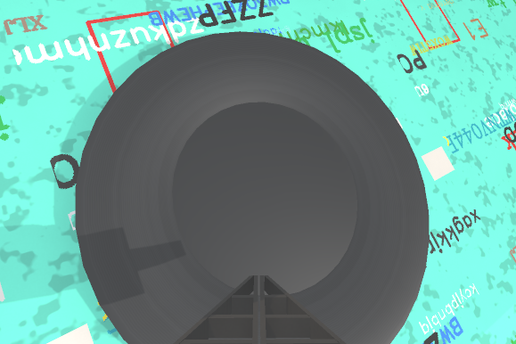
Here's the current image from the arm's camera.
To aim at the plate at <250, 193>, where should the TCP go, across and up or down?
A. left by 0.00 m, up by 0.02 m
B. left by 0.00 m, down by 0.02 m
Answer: A. left by 0.00 m, up by 0.02 m
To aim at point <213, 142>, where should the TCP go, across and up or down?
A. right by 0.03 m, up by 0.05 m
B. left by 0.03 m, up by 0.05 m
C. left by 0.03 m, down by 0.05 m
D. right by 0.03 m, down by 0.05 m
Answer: B. left by 0.03 m, up by 0.05 m
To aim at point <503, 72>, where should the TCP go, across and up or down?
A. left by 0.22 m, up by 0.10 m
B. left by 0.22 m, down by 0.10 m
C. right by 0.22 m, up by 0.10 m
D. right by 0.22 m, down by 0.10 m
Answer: C. right by 0.22 m, up by 0.10 m
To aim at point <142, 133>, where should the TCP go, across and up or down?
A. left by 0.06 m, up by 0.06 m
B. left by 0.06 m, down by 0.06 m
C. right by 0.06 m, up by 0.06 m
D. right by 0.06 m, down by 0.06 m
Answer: A. left by 0.06 m, up by 0.06 m
